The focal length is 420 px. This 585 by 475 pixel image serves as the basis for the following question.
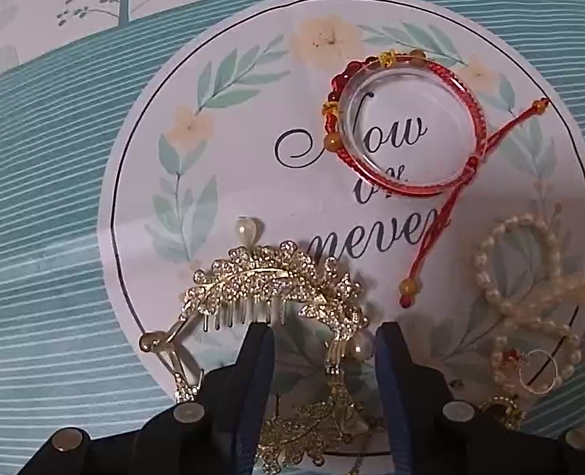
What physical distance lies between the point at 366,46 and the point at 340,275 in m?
0.102

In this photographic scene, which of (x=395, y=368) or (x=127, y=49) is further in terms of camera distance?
(x=127, y=49)

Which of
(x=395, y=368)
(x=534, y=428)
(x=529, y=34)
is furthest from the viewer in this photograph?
(x=529, y=34)

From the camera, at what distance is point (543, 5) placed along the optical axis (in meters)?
0.171

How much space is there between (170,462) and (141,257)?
94mm

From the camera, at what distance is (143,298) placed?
14.3 centimetres

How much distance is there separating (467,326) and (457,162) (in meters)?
0.062

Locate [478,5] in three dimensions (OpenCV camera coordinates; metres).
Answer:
(0.093, -0.119, 0.171)

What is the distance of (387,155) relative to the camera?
15.1cm

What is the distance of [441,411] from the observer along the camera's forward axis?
0.246ft

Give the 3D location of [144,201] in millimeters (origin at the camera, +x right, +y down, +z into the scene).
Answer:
(-58, -14, 153)

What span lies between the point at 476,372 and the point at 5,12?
1.105ft

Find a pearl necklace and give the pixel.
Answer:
(532,294)

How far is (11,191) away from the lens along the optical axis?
161mm

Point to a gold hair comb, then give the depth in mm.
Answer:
(267, 294), 134 mm

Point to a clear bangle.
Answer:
(404, 131)

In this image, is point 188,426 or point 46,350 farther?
point 46,350

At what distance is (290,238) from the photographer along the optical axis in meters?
0.145

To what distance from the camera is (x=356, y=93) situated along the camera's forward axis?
0.514ft

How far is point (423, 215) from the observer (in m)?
0.144
